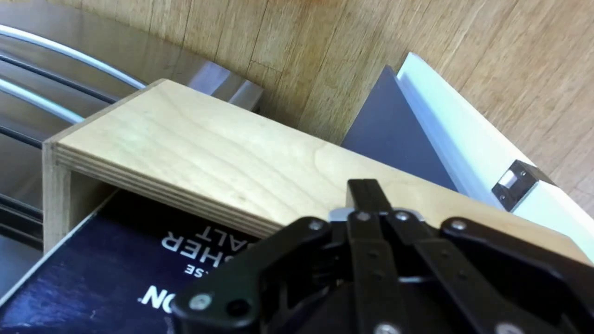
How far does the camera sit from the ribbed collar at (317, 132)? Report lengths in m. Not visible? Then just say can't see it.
can't see it
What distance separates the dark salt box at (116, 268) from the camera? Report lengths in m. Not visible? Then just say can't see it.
0.146 m
